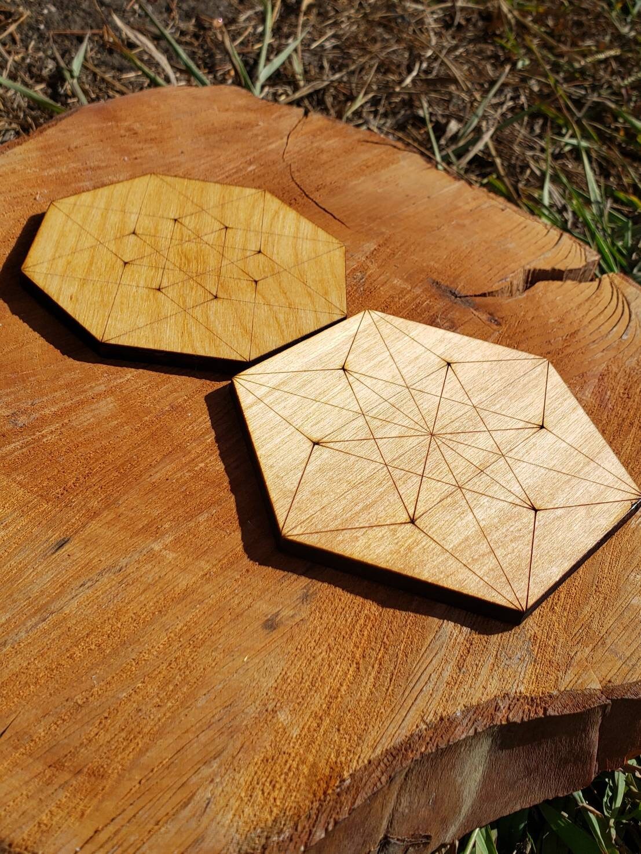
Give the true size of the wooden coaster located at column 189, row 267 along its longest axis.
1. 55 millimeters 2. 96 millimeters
2
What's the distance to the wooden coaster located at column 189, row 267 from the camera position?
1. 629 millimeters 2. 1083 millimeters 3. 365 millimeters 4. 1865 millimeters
3
